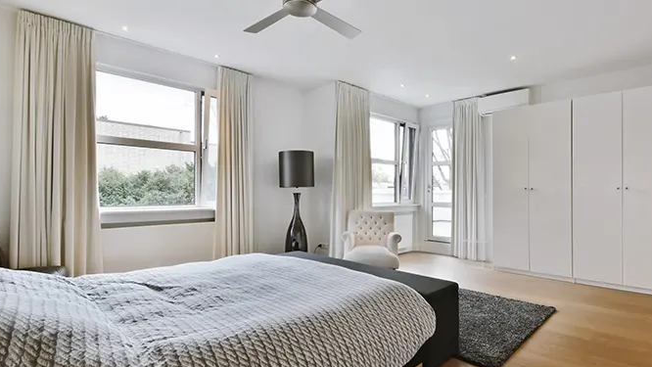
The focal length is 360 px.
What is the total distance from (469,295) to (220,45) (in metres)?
3.59

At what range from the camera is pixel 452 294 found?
2.30 m

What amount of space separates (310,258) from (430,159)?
13.7 feet

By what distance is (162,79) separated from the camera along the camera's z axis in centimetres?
401

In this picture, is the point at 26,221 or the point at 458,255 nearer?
the point at 26,221

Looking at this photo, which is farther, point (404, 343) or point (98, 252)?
point (98, 252)

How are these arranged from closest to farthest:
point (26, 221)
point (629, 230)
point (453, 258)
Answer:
1. point (26, 221)
2. point (629, 230)
3. point (453, 258)

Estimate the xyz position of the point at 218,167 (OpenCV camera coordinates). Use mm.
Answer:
(-1232, -184, 4250)

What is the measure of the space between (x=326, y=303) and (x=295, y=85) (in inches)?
159

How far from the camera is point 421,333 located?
187 centimetres

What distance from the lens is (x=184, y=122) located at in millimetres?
4276

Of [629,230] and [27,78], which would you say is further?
[629,230]

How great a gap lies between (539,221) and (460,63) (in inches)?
87.8

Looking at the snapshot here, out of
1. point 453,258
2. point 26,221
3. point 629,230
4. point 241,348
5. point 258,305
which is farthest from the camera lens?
point 453,258

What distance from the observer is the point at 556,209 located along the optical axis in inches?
171

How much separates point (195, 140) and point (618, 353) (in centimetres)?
433

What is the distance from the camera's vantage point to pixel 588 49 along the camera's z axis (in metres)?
3.65

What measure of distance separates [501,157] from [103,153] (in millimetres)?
4749

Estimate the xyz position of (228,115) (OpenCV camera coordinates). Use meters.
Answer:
(-1.15, -0.80, 4.33)

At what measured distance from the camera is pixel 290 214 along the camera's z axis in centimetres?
514

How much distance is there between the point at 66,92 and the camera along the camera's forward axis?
10.8 feet

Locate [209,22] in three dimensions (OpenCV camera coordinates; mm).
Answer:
(-1028, -1420, 3221)

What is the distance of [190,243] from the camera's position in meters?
4.12
